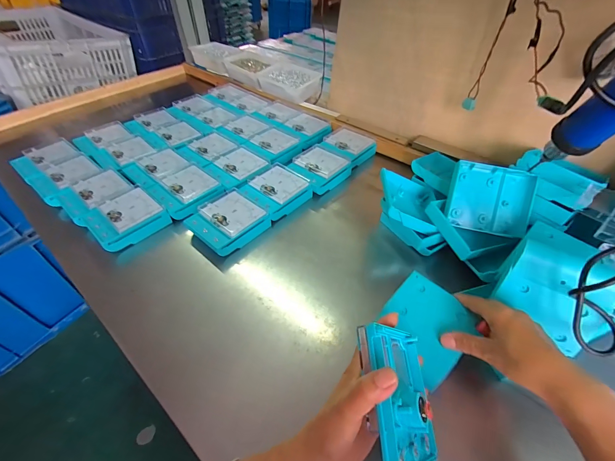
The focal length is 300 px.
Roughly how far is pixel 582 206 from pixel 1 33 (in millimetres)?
1933

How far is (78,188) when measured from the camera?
564mm

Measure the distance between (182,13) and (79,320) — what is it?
1211mm

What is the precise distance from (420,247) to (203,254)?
1.181ft

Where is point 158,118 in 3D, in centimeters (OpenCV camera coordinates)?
(-38.9, -29.1, 77.0)

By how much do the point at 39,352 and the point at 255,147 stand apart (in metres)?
1.17

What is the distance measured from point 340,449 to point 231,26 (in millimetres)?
2651

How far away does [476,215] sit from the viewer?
47.0cm

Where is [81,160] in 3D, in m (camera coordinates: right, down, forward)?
(-0.488, -0.151, 0.637)

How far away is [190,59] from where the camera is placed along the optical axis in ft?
3.41

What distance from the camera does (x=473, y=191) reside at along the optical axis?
1.544 ft

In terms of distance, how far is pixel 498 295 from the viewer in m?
0.38

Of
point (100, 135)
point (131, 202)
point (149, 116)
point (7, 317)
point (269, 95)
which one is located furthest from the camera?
point (7, 317)

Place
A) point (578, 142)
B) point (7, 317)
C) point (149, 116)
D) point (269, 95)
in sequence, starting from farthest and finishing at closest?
point (7, 317) > point (269, 95) > point (149, 116) > point (578, 142)

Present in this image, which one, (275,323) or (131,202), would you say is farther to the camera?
(131,202)

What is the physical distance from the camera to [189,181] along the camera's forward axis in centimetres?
58.5

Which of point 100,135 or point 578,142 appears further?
point 100,135

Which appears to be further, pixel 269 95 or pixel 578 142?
pixel 269 95

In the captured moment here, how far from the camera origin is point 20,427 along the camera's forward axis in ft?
3.18

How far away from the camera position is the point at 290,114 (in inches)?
31.25

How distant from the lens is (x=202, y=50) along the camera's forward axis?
1012 mm

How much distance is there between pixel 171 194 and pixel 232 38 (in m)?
2.25

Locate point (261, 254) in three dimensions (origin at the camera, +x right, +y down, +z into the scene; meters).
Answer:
(-0.078, 0.041, 0.503)
